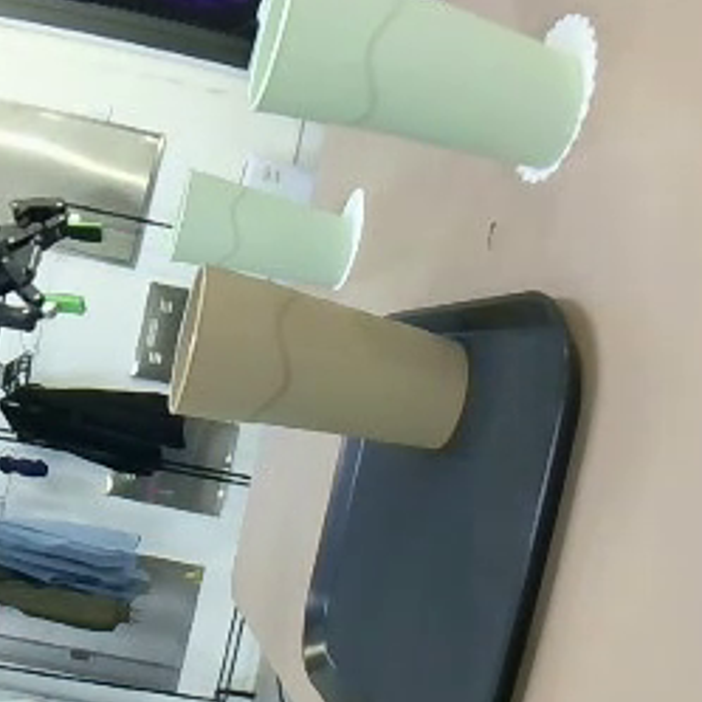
**Question:** If the tan cup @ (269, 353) were pushed straight away from the white lacy paper doily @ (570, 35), which way would it move from the camera's view, left or right?
Options: left | right
**Answer:** left

**Question:** Which direction, left or right, is a sideways-moving arm going if it passes over the tan cup before the white lacy paper doily?
Options: left | right
**Answer:** right

